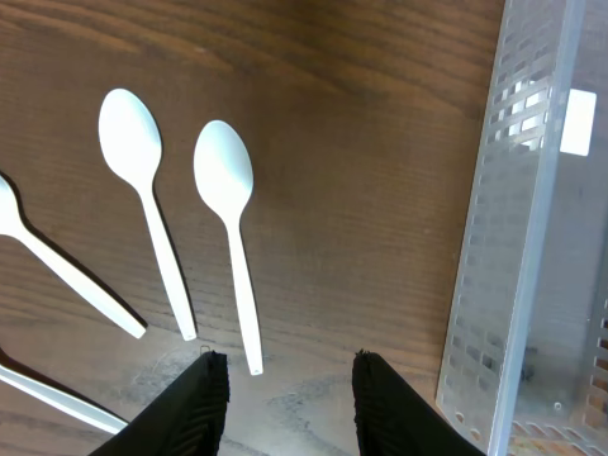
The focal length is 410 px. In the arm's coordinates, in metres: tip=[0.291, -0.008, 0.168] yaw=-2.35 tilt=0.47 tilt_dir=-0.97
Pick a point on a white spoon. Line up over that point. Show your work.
White spoon: pixel (128, 131)
Spot straight below the gripper: (257, 281)
Gap right in the image: about -0.086 m
Gap up in the image: about 0.097 m
Image right, in the arm's axes = (cos(yaw), sin(yaw)) = (cos(-2.35), sin(-2.35)) = (-0.703, -0.711)
Image up, in the arm's axes = (-sin(yaw), cos(yaw)) = (0.711, -0.703)
Move = gap right * image right + gap up * image up = -0.086 * (-0.703, -0.711) + 0.097 * (0.711, -0.703) = (0.129, -0.007) m
New position = tip + move = (0.291, -0.008) + (0.129, -0.007) = (0.420, -0.015) m
Length of the move = sqrt(0.129^2 + (-0.007)^2) = 0.129 m
Lined up before the move (within 0.02 m)? 0.129 >= 0.02, so no
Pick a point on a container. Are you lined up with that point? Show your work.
Container: pixel (565, 367)
Spot straight below the gripper: (257, 281)
Gap right in the image: about 0.222 m
Gap up in the image: about -0.064 m
Image right, in the arm's axes = (cos(yaw), sin(yaw)) = (cos(-2.35), sin(-2.35)) = (-0.703, -0.711)
Image up, in the arm's axes = (-sin(yaw), cos(yaw)) = (0.711, -0.703)
Move = gap right * image right + gap up * image up = 0.222 * (-0.703, -0.711) + (-0.064) * (0.711, -0.703) = (-0.202, -0.113) m
New position = tip + move = (0.291, -0.008) + (-0.202, -0.113) = (0.089, -0.121) m
Length of the move = sqrt((-0.202)^2 + (-0.113)^2) = 0.231 m
Lined up (within 0.02 m)? 0.231 >= 0.02, so no
